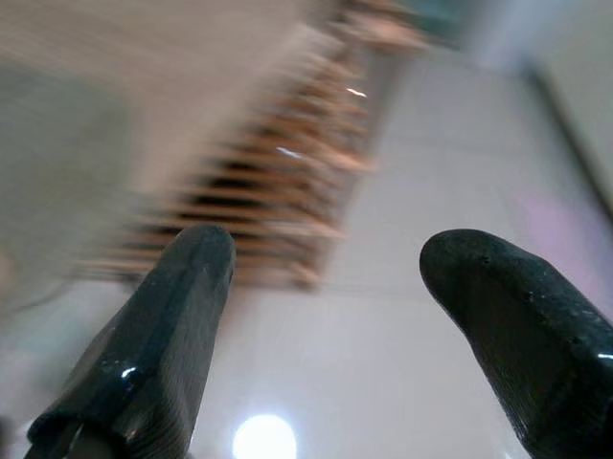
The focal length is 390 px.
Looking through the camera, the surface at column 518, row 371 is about 2.7 inches away.
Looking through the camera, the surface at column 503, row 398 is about 2.9 inches away.
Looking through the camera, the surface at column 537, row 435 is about 2.6 inches away.
